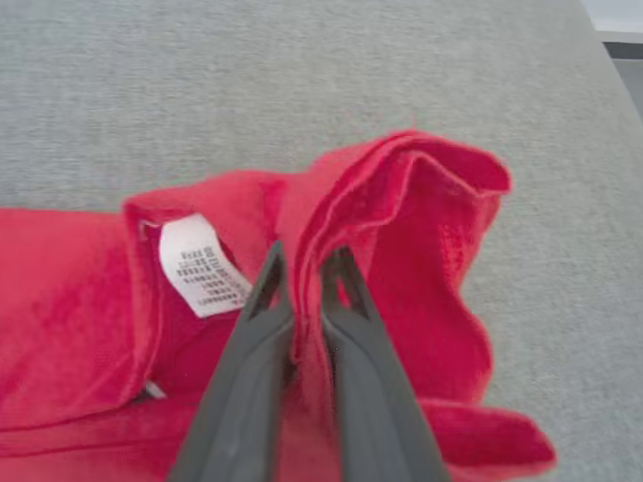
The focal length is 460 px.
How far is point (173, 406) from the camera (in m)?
0.145
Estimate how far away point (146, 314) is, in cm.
14.1
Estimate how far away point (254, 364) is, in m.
0.069
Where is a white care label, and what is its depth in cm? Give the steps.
Pixel: (199, 265)
Endpoints: (168, 222), (229, 311)
Size in the image = √((229 − 168)² + (311 − 222)²) = 108 px
Actual size ≈ 3.1 cm
Depth = focal length × actual size / size in the image = 460 × 3.1 / 108 = 13.2 cm
